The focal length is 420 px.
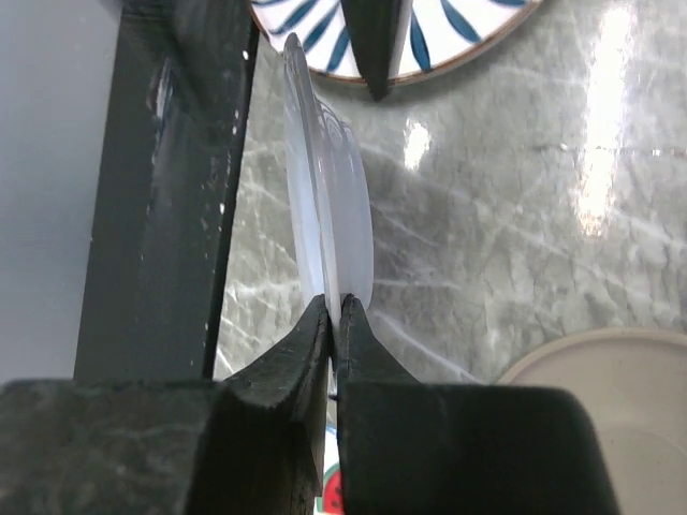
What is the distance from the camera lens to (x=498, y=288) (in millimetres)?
217

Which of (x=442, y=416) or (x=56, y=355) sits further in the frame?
(x=56, y=355)

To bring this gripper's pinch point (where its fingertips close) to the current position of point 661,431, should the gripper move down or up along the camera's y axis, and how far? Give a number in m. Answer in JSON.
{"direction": "down", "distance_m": 0.060}

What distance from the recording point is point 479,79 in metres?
0.227

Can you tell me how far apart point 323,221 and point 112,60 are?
289 mm

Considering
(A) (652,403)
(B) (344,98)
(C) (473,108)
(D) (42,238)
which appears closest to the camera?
(A) (652,403)

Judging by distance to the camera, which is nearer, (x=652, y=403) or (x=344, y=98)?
(x=652, y=403)

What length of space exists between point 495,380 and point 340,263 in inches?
4.76

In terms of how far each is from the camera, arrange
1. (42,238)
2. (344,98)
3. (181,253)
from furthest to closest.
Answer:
(42,238) > (181,253) > (344,98)

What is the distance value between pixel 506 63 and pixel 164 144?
0.228 meters

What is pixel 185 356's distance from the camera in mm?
283

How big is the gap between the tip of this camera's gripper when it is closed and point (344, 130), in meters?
0.072

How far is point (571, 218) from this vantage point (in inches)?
8.15

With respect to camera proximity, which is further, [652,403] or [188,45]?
[188,45]

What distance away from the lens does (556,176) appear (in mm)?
210

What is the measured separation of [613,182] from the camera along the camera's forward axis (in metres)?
0.202

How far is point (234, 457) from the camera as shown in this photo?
3.9 centimetres

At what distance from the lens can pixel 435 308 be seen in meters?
0.228

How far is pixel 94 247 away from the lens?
12.42 inches

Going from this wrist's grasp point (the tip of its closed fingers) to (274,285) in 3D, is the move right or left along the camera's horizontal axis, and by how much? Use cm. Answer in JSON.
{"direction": "left", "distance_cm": 4.3}

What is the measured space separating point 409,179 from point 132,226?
203mm

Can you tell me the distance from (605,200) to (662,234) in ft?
0.094

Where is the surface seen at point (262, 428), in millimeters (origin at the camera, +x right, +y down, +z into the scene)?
(-10, 19, 46)

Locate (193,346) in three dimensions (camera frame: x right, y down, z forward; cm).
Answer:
(-10.6, 6.1, 28.1)

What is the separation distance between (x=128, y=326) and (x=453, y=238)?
23.5 centimetres

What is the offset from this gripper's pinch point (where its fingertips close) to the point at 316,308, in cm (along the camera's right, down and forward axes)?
(-0.6, -0.2, -2.0)

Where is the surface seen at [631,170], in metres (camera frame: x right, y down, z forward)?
(0.133, -0.041, 0.199)
